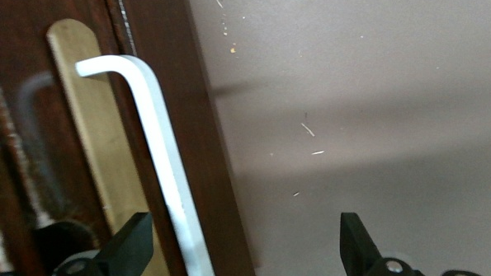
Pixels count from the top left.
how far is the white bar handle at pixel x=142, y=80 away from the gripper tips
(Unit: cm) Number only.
8.7
